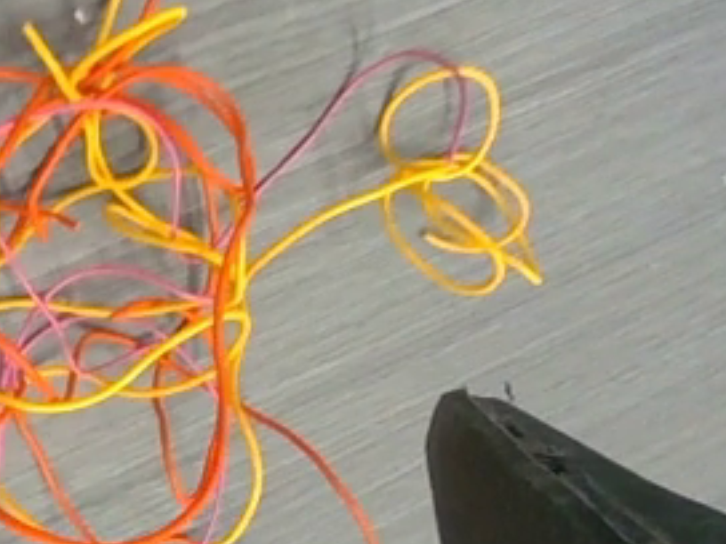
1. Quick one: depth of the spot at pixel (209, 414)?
Roughly 0.302 m.
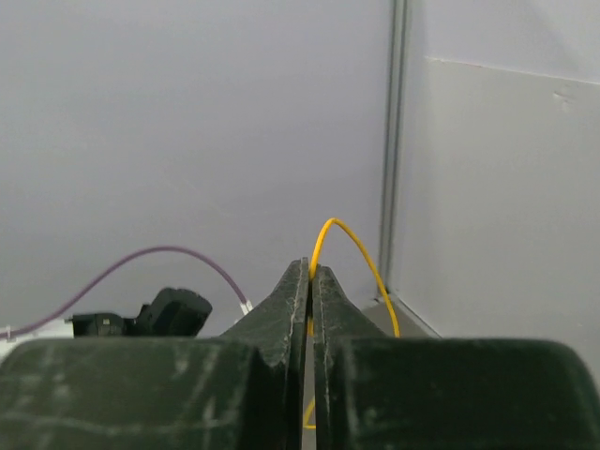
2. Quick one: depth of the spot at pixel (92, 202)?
Roughly 0.729 m.
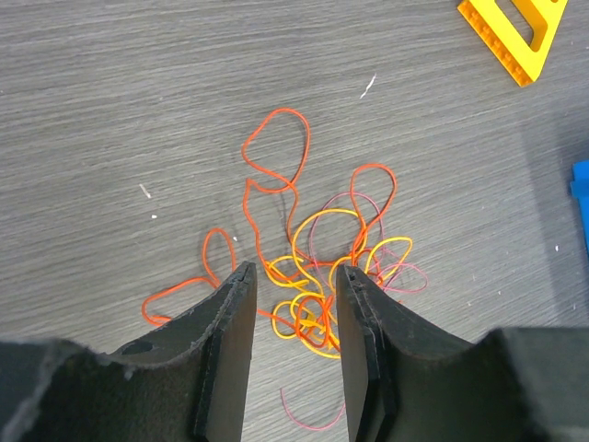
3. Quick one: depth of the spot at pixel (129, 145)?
Roughly 0.264 m.
